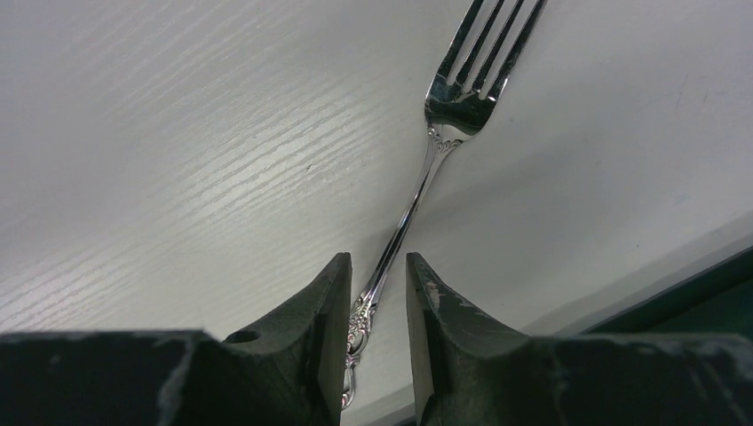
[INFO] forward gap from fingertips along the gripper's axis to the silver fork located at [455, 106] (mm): 48
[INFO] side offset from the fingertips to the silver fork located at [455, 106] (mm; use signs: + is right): 31
